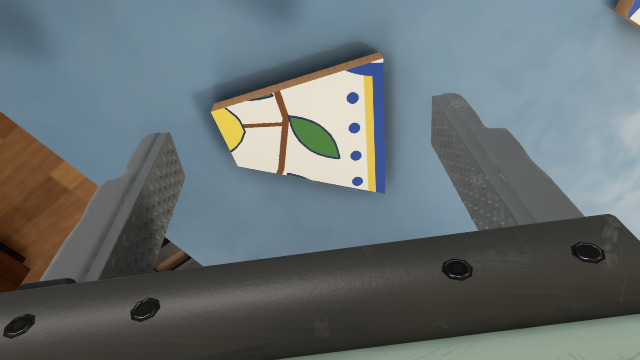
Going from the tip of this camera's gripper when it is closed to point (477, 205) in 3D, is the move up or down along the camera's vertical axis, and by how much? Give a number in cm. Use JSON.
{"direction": "down", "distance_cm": 2.2}

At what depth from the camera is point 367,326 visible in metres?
0.064

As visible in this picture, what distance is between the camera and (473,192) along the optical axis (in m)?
0.123

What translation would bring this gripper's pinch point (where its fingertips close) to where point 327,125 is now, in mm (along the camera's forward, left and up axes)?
(43, -9, 10)

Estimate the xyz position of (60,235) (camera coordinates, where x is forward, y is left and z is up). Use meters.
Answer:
(1.276, 0.741, -0.158)

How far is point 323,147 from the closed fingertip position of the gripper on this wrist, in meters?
0.050

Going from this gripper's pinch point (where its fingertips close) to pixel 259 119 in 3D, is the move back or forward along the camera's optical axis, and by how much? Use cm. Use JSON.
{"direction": "forward", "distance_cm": 3.9}

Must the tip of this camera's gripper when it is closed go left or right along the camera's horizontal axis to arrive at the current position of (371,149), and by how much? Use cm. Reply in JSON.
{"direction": "right", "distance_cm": 3.1}

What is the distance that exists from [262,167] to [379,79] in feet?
0.227

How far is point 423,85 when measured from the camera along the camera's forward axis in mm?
207

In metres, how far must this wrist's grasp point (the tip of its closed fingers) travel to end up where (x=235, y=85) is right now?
0.058

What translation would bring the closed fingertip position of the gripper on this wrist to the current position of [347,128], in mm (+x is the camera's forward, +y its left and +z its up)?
(44, -19, 8)

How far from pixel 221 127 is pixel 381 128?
7.4 centimetres

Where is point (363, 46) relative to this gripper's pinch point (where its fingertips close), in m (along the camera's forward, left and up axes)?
(0.033, -0.025, 0.043)

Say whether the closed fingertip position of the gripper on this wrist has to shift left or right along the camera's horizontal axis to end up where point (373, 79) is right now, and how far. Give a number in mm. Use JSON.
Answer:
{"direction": "right", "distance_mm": 29}

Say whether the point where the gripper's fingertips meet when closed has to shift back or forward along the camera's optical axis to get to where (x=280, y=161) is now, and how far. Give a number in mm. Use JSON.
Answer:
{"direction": "forward", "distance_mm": 52}

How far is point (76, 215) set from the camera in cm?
124.1

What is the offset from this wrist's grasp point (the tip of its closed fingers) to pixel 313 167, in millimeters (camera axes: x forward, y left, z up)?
(55, -3, -9)

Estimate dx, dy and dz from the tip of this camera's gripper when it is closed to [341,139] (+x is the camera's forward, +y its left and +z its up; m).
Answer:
(0.047, -0.016, 0.004)

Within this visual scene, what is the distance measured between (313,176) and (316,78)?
0.050 meters
